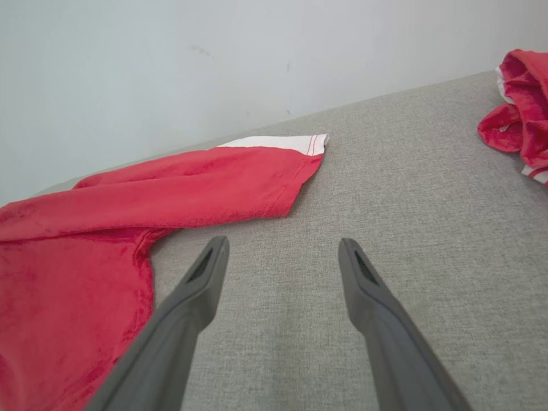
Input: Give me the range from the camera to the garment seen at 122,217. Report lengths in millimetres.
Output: Approx. 228 millimetres.
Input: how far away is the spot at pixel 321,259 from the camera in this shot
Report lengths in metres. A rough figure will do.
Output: Approx. 0.18 metres.
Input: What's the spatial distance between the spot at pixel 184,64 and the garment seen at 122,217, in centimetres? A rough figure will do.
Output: Approx. 47 centimetres.
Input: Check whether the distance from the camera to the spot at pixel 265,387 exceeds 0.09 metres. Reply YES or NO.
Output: YES.
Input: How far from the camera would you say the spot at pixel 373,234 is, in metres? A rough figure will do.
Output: Approx. 0.18 metres.
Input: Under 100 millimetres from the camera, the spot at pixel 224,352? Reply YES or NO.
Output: NO.
